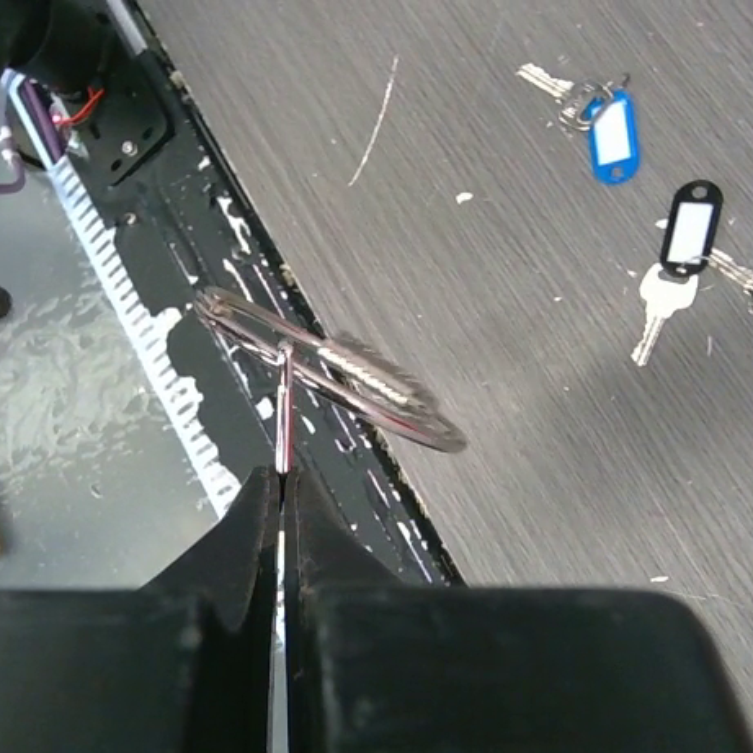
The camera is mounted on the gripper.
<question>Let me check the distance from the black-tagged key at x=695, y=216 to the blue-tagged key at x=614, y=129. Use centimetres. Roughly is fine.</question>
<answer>6 cm.</answer>
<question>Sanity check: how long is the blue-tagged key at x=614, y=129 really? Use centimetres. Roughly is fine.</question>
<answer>4 cm.</answer>
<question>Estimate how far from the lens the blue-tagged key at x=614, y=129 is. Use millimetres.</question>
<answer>330 mm.</answer>
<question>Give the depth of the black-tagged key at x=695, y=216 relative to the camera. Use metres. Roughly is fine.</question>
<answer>0.32 m.</answer>
